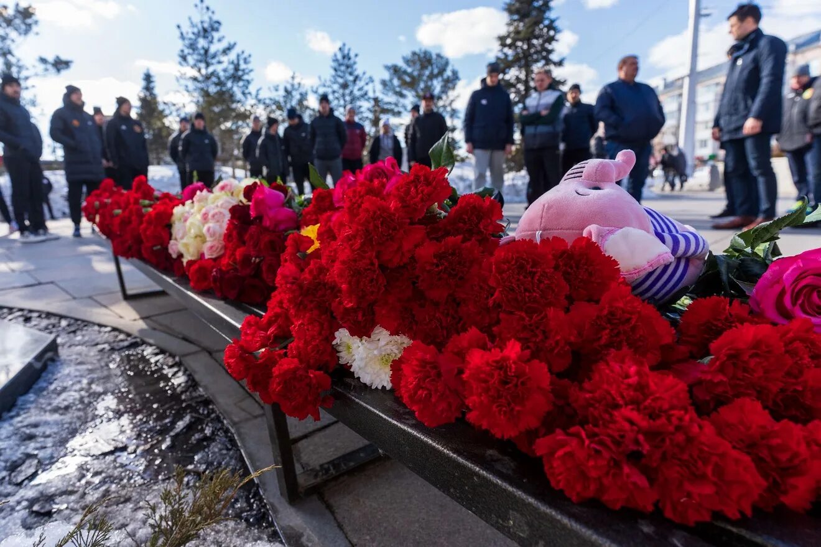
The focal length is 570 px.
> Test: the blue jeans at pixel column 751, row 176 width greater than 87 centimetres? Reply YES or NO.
NO
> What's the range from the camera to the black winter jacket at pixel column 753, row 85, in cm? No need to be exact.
438 centimetres
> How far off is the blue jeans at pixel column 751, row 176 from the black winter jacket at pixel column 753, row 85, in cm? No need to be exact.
77 centimetres
